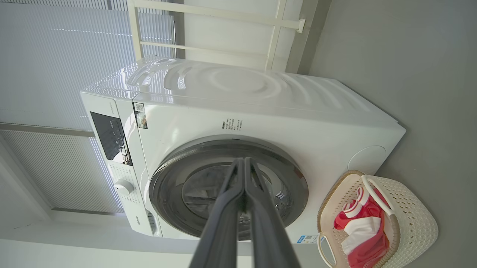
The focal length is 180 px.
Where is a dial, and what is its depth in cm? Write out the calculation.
Location: (123, 187)
Edges: (117, 180), (129, 193)
Apparent size = √((129 − 117)² + (193 − 180)²) = 18 px
Actual size ≈ 5.6 cm
Depth = focal length × actual size ÷ apparent size = 180 × 5.6 ÷ 18 = 56.0 cm
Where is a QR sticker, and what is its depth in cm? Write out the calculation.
Location: (141, 115)
Edges: (138, 102), (141, 128)
Apparent size = √((141 − 138)² + (128 − 102)²) = 26 px
Actual size ≈ 6.3 cm
Depth = focal length × actual size ÷ apparent size = 180 × 6.3 ÷ 26 = 43.6 cm
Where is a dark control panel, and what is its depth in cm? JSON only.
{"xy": [111, 137], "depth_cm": 48.3}
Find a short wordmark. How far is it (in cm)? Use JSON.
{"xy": [139, 217], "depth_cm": 67.5}
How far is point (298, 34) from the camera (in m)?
1.143
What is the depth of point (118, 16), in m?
1.107
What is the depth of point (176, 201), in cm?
59.0
